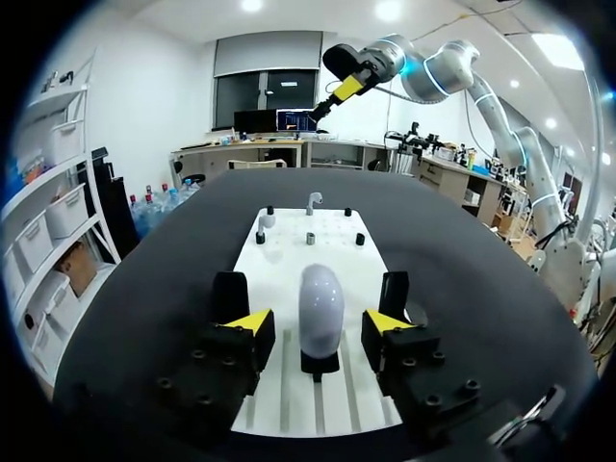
What distance is the white board from the camera at? (in cm) Answer in JSON. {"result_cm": 20.6}
Would you say the white earbud case is wider than 0.9 centimetres? Answer in JSON. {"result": true}
How much is the distance from the white earbud case seen at (321, 301) to the white board seen at (289, 265)? (in cm) Answer in JSON. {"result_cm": 11.5}
